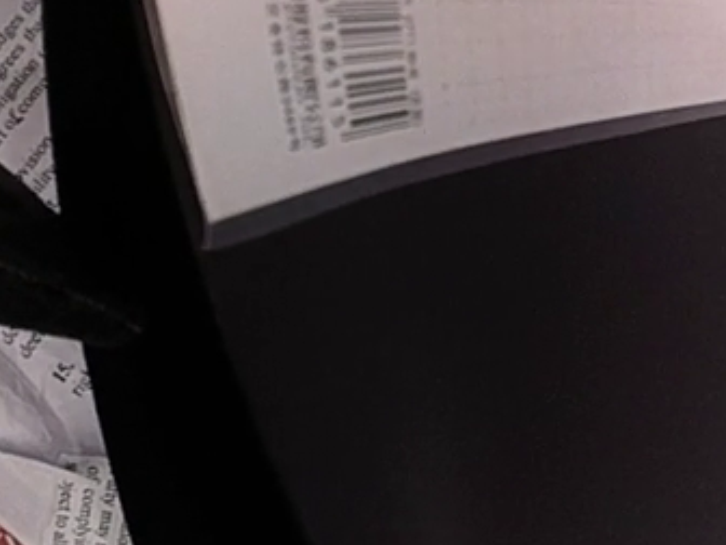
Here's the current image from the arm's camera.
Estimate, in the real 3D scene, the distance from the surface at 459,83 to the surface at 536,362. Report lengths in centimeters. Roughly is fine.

roughly 4 cm

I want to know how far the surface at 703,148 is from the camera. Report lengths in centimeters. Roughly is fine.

Roughly 12 cm.

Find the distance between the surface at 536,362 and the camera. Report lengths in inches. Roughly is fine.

Its depth is about 4 in.

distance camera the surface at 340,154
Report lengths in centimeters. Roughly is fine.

8 cm from the camera.

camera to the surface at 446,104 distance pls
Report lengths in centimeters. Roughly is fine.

Close to 8 cm.

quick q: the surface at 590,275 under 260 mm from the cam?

Yep

